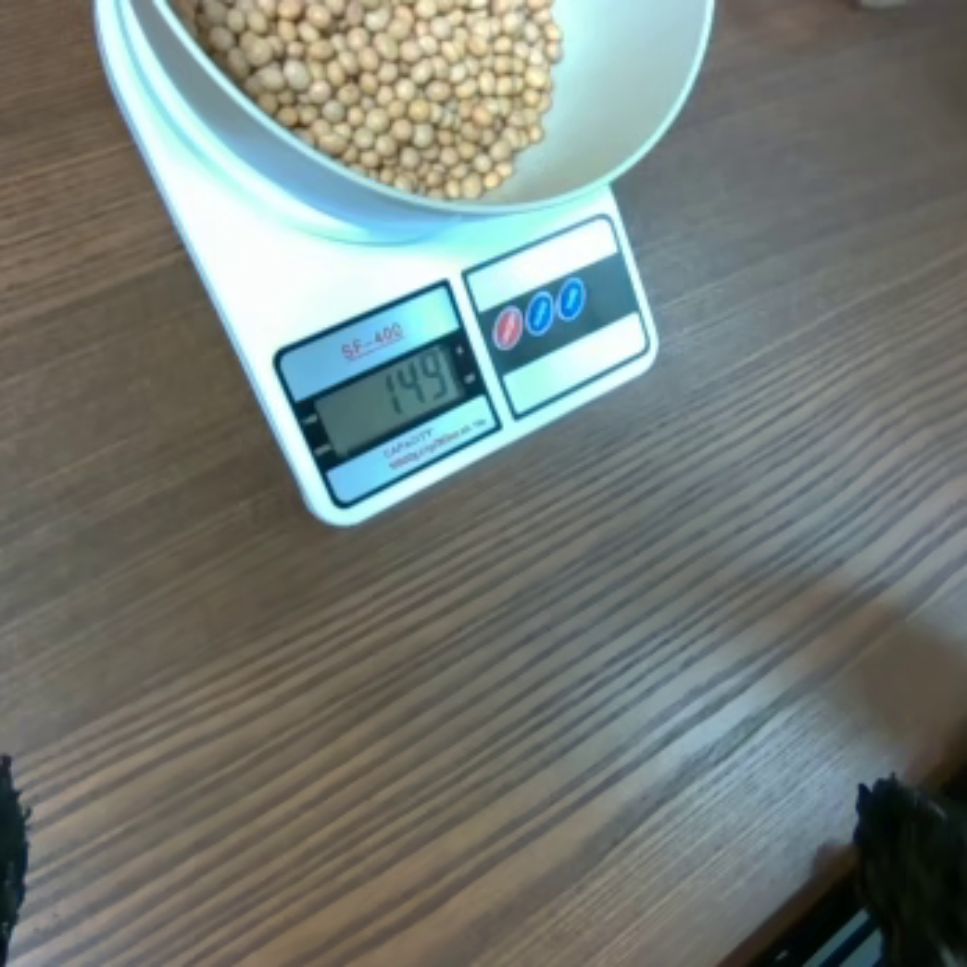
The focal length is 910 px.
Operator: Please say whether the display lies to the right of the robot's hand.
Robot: No.
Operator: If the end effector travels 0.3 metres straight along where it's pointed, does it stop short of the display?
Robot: No.
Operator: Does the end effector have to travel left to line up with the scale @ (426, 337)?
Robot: Yes.
